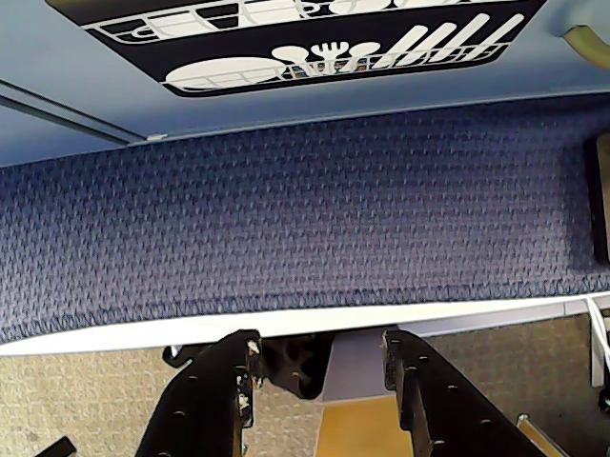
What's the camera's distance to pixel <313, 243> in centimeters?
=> The estimated depth of pixel <313, 243> from the camera is 20.9 cm.
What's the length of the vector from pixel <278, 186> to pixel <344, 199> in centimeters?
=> The segment joining pixel <278, 186> and pixel <344, 199> has a length of 2.2 cm.
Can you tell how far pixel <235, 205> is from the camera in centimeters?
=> The depth of pixel <235, 205> is 20.8 cm.
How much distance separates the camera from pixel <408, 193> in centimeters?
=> The distance between the lens and pixel <408, 193> is 20.7 cm.
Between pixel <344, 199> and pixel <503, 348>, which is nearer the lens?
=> Between pixel <503, 348> and pixel <344, 199>, the one closer to the camera is pixel <344, 199>.
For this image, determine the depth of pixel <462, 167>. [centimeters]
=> Measured from the camera, pixel <462, 167> is 20.6 cm away.
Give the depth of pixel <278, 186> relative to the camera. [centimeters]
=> The camera is separated from pixel <278, 186> by 20.7 cm.
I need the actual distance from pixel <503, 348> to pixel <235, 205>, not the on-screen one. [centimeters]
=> The estimated distance from pixel <235, 205> to pixel <503, 348> is 55.1 cm.
